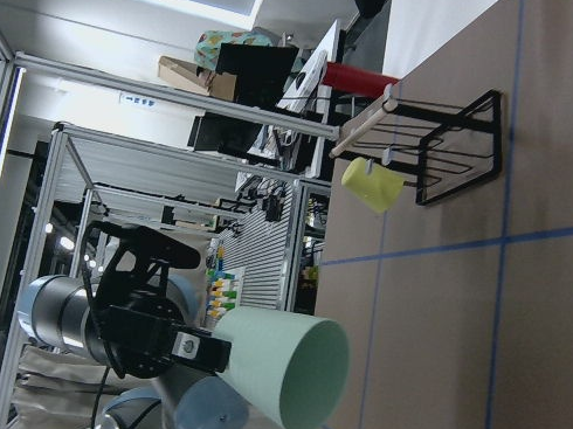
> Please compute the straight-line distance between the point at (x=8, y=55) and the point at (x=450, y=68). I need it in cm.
The actual distance between the point at (x=8, y=55) and the point at (x=450, y=68) is close to 103.6 cm.
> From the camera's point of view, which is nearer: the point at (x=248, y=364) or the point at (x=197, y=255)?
For the point at (x=248, y=364) versus the point at (x=197, y=255), closer to the camera is the point at (x=248, y=364).
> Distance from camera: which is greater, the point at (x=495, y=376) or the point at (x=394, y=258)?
Between the point at (x=394, y=258) and the point at (x=495, y=376), the one that lies farther from the camera is the point at (x=394, y=258).
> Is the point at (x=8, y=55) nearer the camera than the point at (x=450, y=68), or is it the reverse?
Of the point at (x=8, y=55) and the point at (x=450, y=68), nearest the camera position is the point at (x=450, y=68).
